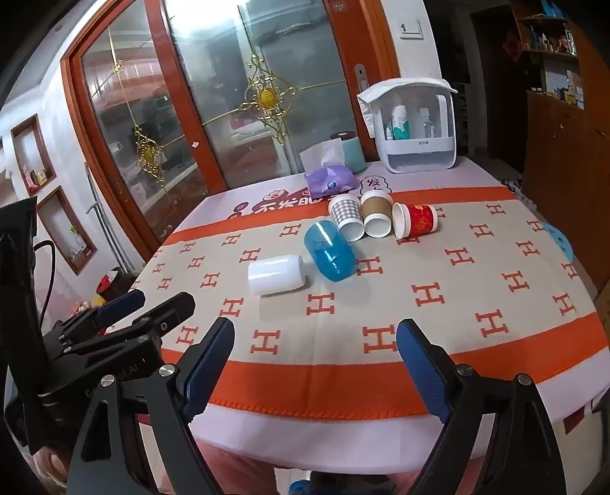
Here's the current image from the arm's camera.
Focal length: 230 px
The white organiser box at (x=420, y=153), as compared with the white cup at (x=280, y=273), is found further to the right in the image.
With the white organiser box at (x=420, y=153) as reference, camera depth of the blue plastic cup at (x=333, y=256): closer.
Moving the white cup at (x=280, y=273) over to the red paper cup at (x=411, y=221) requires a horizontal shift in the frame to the right.
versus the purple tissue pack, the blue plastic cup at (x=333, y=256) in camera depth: closer
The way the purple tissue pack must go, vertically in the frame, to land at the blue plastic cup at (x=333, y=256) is down.
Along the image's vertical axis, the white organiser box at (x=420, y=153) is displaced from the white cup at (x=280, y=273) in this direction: up.
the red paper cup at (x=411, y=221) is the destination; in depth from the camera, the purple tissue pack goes closer
